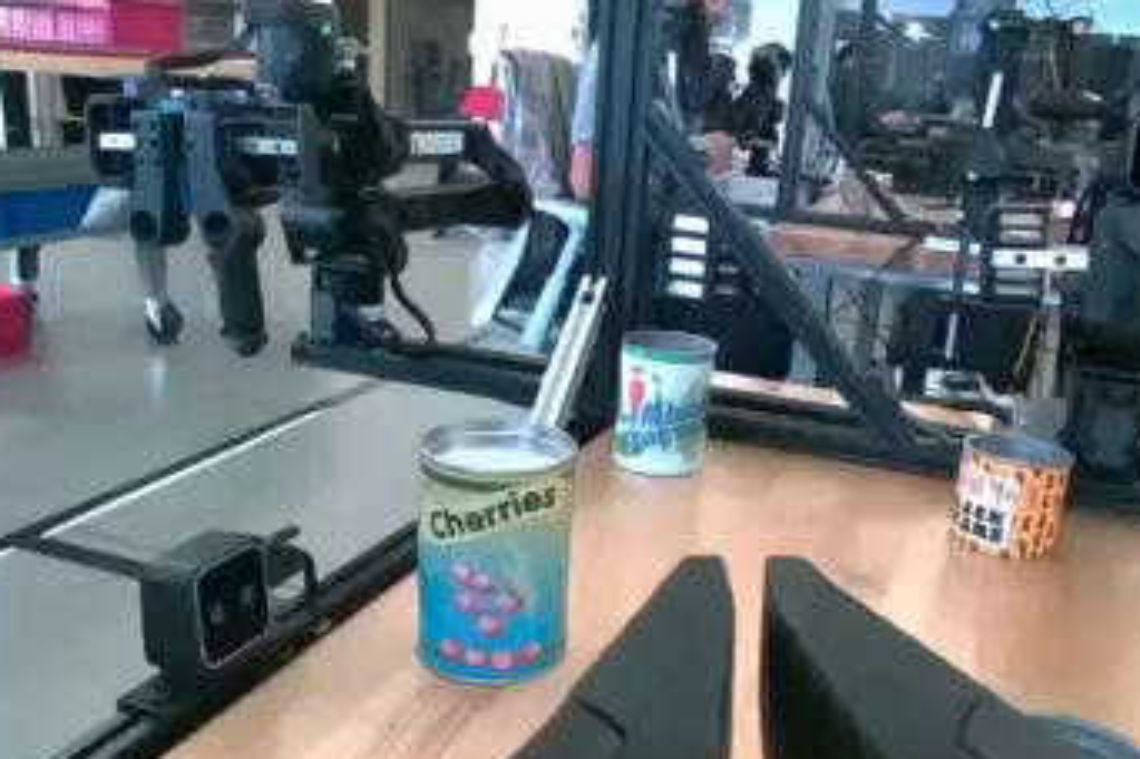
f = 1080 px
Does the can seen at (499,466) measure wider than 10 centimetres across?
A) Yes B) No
B
